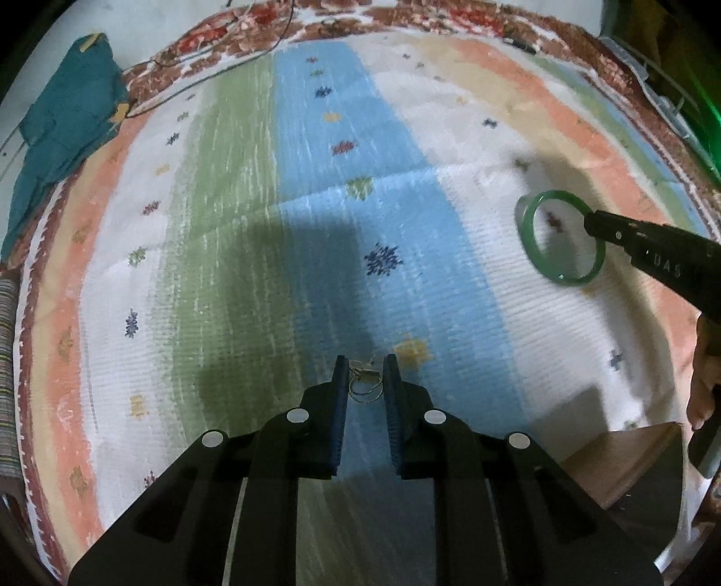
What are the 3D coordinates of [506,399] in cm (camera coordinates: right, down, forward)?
(7.9, 5.7, 13.4)

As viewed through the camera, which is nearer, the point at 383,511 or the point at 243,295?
the point at 383,511

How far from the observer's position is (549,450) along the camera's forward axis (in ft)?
0.392

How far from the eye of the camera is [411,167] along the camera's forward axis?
19.2 cm

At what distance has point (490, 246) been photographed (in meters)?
0.165

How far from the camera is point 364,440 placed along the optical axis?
128mm

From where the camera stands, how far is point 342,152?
202 mm

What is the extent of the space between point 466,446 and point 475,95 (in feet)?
1.123

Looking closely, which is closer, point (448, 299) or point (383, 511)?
point (383, 511)

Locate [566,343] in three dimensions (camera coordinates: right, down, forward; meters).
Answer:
(0.128, 0.029, 0.141)

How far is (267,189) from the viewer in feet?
0.624

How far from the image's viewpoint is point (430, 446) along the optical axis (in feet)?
0.224

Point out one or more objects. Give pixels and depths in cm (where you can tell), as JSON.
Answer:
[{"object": "striped cloth", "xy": [316, 189], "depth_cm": 18.7}, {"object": "small rings", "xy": [364, 384]}]

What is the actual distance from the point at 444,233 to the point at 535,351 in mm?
94

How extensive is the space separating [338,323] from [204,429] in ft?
0.333

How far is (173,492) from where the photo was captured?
41 millimetres

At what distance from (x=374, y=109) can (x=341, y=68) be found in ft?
0.420

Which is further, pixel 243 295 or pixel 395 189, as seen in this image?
pixel 395 189
